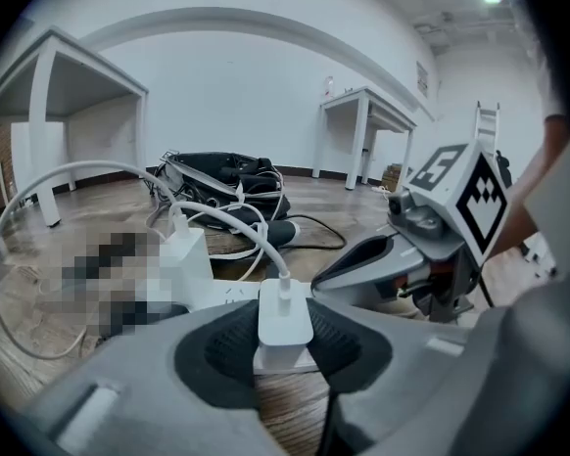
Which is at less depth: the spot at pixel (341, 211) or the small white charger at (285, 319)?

Closer: the small white charger at (285, 319)

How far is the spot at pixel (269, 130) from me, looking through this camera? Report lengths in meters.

Its depth is about 1.20m.

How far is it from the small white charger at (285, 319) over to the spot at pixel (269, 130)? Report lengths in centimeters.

Around 146cm, point to point.

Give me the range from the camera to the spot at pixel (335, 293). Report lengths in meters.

It's 0.13m away.

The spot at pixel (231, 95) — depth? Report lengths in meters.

Roughly 0.95m from the viewpoint.

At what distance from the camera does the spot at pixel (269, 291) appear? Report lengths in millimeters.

Estimated at 96mm.

